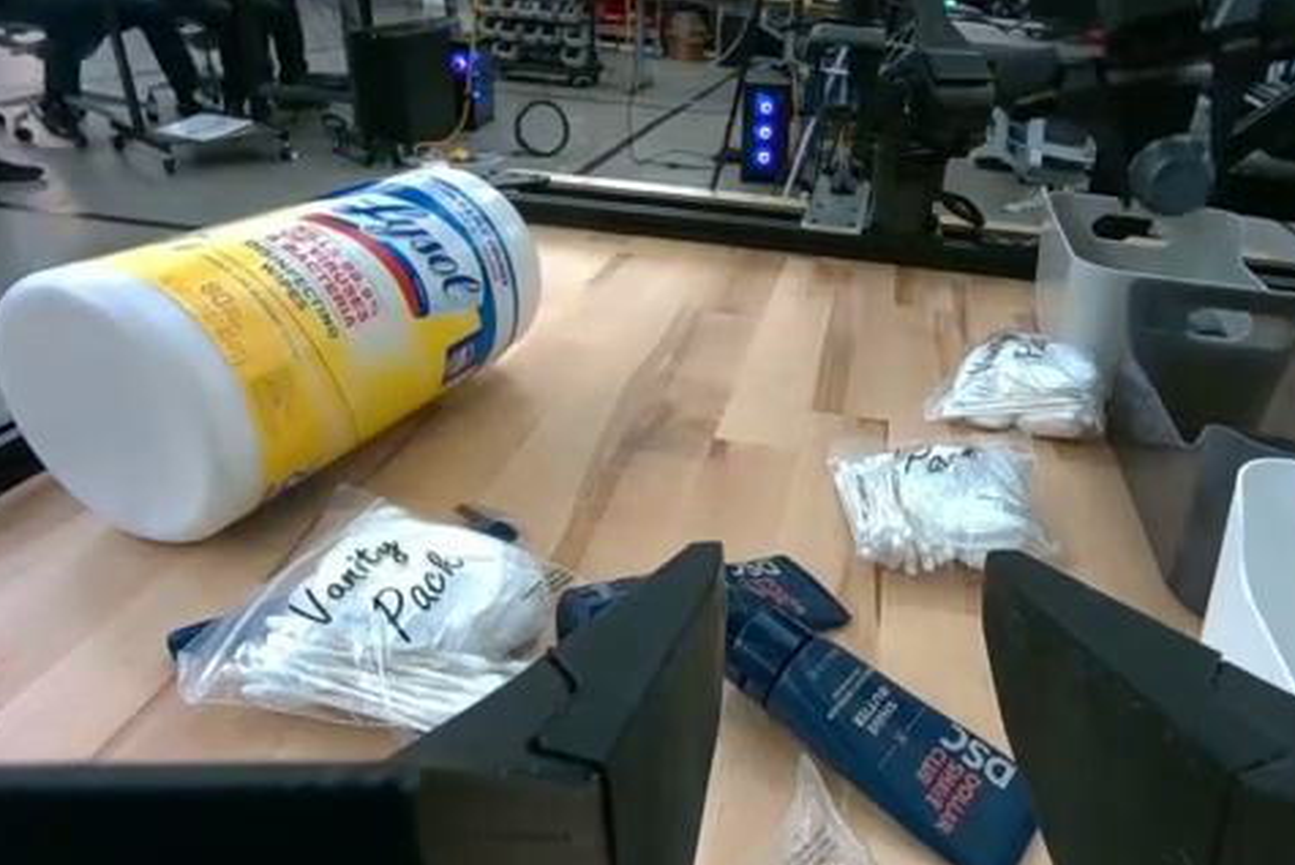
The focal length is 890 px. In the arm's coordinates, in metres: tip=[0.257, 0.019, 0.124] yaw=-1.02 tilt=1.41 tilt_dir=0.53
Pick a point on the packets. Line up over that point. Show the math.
Packets: at (933, 506)
Where the gripper would land: below the picture
Offset right in the picture ≈ 0.068 m
Offset up in the picture ≈ 0.222 m
Picture right, in the arm's axes = (cos(yaw), sin(yaw)) = (cos(-1.02), sin(-1.02)) = (0.523, -0.852)
Picture up, in the arm's axes = (-sin(yaw), cos(yaw)) = (0.852, 0.523)
Move = offset right × picture right + offset up × picture up = 0.068 × (0.523, -0.852) + 0.222 × (0.852, 0.523) = (0.225, 0.058) m
Target = tip + move = (0.257, 0.019) + (0.225, 0.058) = (0.482, 0.077) m
Distance to move = √(0.225² + 0.058²) = 0.232 m
Lined up before moving (within 0.02 m)? 0.232 ≥ 0.02, so no
